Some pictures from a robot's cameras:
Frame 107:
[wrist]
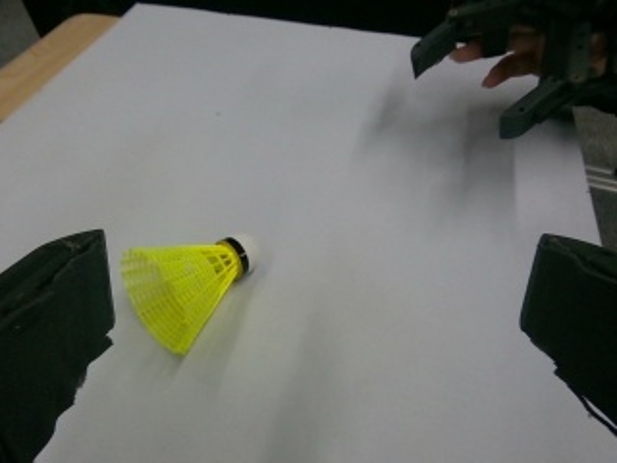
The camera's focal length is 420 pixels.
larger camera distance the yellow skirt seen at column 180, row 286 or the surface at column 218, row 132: the surface at column 218, row 132
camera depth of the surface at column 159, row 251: 8 inches
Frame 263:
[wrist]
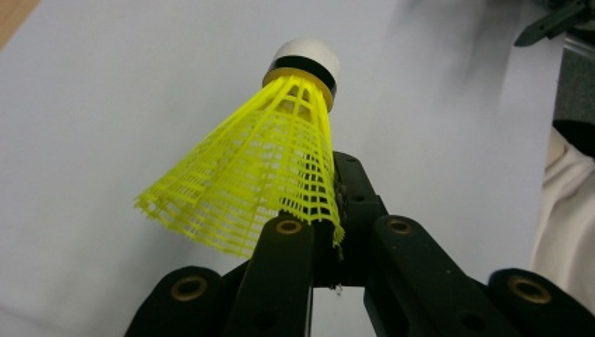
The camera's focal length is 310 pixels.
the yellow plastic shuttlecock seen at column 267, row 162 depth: 4 inches
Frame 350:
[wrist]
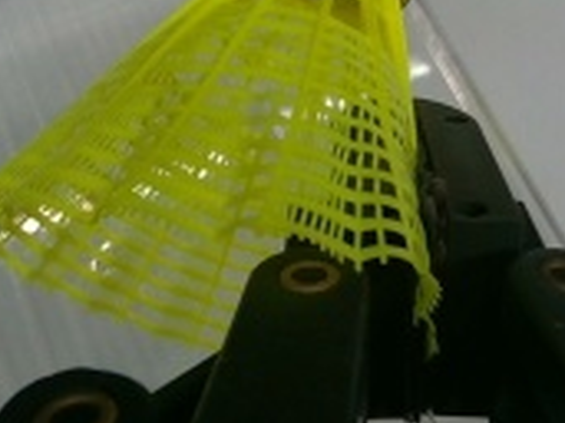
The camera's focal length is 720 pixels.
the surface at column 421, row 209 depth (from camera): 4 inches
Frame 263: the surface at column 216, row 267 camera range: 9 inches
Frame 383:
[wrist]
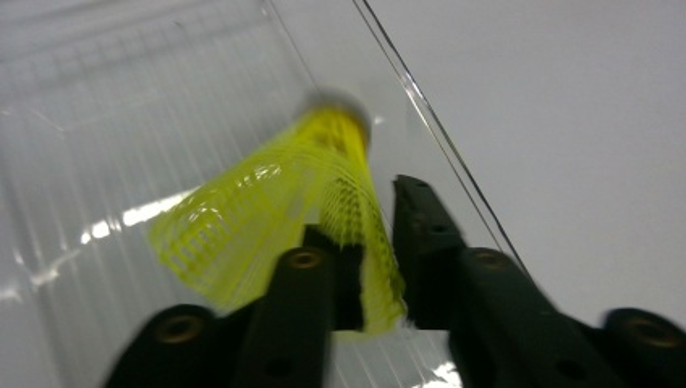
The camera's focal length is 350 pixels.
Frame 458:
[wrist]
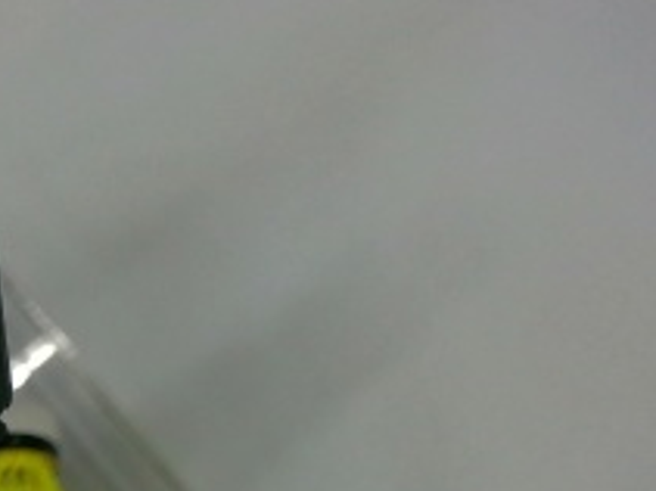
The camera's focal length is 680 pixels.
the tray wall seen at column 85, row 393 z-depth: 9 inches
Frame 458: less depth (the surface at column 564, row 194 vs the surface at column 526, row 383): the surface at column 526, row 383
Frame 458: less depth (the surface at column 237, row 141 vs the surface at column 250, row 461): the surface at column 250, row 461
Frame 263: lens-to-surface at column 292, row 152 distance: 4 inches
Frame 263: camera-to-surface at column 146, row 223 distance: 9 inches
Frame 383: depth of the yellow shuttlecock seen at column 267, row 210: 6 inches
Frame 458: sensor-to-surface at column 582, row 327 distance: 12 inches
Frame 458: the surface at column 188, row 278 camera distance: 11 inches
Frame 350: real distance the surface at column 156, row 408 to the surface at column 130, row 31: 7 inches
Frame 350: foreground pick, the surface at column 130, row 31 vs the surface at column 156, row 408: the surface at column 156, row 408
